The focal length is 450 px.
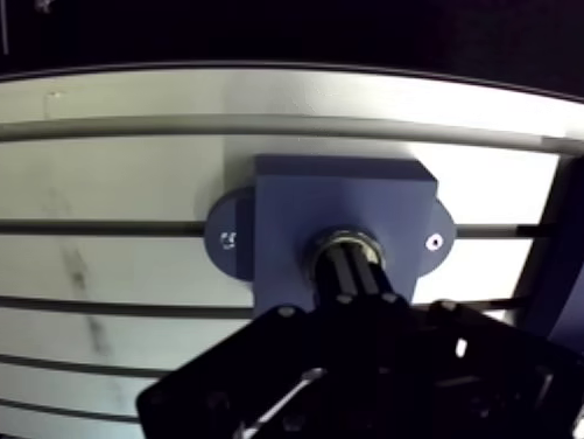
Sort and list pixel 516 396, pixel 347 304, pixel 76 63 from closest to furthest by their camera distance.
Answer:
pixel 516 396
pixel 347 304
pixel 76 63

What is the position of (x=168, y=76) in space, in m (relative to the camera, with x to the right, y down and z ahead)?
(-0.050, -0.058, 0.171)

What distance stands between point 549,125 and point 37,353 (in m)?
0.317

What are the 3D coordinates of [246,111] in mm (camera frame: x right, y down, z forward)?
(-19, -45, 181)

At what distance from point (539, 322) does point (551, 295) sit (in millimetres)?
20

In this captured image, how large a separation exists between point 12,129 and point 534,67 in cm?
25.0

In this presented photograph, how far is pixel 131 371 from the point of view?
0.821ft

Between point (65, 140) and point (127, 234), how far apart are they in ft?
0.178

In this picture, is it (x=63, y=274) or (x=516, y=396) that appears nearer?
(x=516, y=396)

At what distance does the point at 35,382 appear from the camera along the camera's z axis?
9.81 inches

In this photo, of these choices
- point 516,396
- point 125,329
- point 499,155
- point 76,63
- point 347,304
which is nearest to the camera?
point 516,396

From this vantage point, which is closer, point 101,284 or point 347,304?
point 347,304

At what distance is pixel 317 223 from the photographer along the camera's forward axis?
0.591 feet

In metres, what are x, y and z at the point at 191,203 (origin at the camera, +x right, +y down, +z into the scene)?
(-0.045, -0.007, 0.199)

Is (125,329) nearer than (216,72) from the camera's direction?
No

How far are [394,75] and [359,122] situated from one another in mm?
26

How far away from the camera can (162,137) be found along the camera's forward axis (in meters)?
0.183

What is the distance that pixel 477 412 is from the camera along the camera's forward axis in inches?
3.14

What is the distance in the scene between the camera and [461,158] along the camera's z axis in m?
0.199

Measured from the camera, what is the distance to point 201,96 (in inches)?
6.94

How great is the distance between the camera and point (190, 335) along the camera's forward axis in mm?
236

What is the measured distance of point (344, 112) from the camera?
0.605 feet

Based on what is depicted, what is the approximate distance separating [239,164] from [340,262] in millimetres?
63
